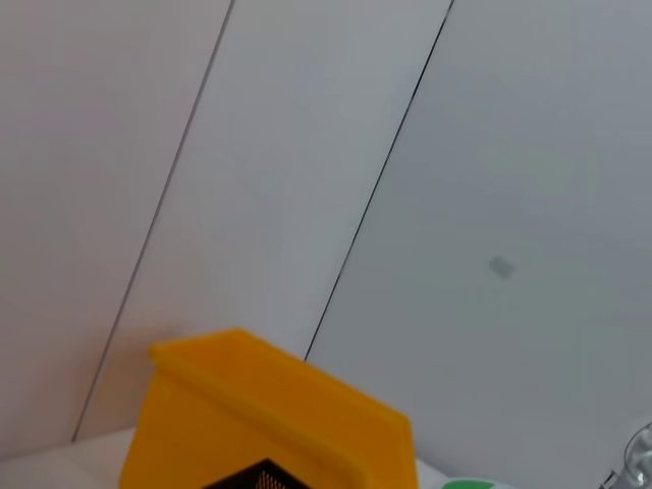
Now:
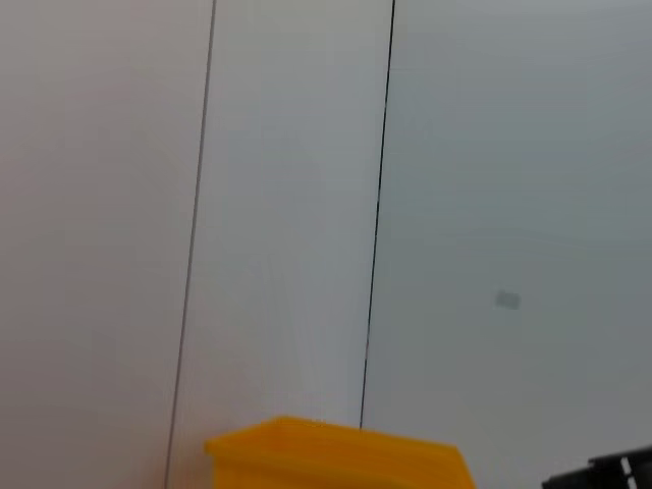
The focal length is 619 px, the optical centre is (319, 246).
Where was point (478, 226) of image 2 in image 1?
[498, 181]
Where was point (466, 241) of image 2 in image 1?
[479, 193]
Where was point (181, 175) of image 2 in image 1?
[198, 42]
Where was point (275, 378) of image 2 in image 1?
[241, 284]
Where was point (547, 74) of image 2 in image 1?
[632, 39]
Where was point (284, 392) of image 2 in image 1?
[247, 300]
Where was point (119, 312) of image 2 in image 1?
[87, 186]
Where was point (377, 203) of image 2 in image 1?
[400, 122]
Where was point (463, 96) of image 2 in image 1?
[533, 32]
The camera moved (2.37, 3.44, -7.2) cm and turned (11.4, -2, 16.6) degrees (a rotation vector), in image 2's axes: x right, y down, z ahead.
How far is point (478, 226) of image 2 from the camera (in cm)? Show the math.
In image 1: (498, 181)
Lens distortion: small
With the camera's turn undone = (498, 181) rotated by (-11.4, 2, -16.6) degrees = (511, 251)
Disparity in x = 511 - 478 = 33 px
Pixels from centre = 511 - 319 = 192 px
Depth = (focal length · move right - pixels from centre · move ahead) / disparity = (619 · 2.37 - 192 · (-7.2)) / 33 = (1467.03 - (-1382.4)) / 33 = 2849.43 / 33 = 86.3 cm
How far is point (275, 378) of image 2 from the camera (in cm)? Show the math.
In image 1: (241, 284)
Lens distortion: small
With the camera's turn undone = (241, 284) rotated by (-11.4, 2, -16.6) degrees = (293, 427)
Disparity in y = 427 - 378 = 49 px
Pixels from centre = 427 - 246 = 181 px
Depth = (focal length · move down - pixels from centre · move ahead) / disparity = (619 · 3.44 - 181 · (-7.2)) / 49 = (2129.36 - (-1303.2)) / 49 = 3432.56 / 49 = 70.1 cm
